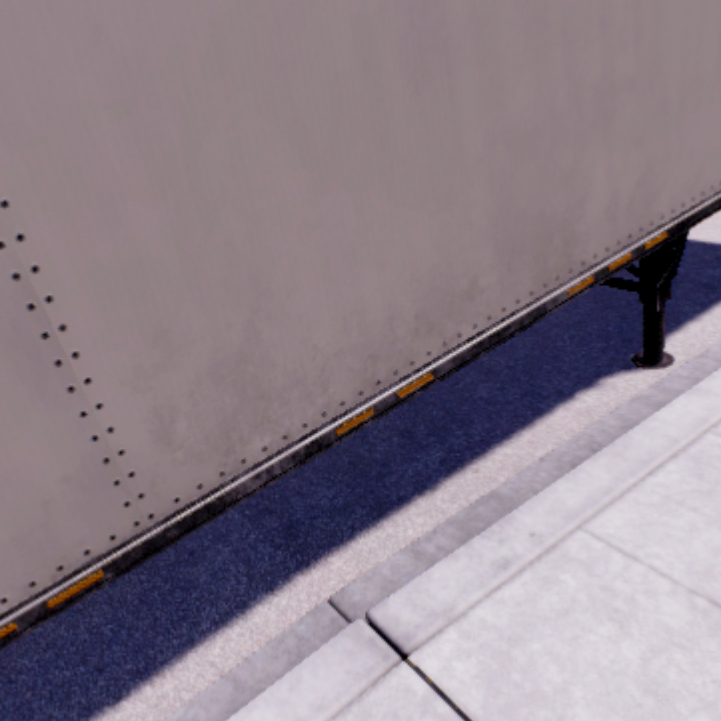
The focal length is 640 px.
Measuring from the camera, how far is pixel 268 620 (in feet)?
12.0

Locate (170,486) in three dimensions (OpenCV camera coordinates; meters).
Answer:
(-0.87, 0.57, 2.81)

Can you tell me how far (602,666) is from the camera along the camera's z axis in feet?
9.41

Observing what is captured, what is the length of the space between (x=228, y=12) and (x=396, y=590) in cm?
297

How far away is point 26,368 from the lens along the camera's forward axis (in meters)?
2.29

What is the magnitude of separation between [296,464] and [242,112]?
1654mm

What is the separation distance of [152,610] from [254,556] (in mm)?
710

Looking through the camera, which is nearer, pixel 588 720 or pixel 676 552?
pixel 588 720

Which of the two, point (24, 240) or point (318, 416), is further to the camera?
point (318, 416)

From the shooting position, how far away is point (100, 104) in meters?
2.20

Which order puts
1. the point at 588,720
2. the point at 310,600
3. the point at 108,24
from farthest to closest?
the point at 310,600 → the point at 588,720 → the point at 108,24

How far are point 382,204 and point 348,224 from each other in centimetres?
21

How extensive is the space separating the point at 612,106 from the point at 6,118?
330 centimetres

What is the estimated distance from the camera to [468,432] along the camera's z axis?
5037 millimetres

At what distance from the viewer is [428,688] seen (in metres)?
2.86

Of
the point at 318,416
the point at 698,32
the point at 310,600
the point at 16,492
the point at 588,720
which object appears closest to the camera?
the point at 16,492

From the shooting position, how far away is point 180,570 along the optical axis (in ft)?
13.6

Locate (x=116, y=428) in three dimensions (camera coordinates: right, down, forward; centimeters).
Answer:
(-102, 29, 257)

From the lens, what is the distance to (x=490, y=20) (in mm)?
3171

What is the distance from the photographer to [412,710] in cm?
278

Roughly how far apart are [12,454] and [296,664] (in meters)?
1.85

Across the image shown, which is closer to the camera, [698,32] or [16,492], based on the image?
[16,492]

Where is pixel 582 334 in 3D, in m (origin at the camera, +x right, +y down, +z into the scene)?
(2.05, -0.23, 6.22)
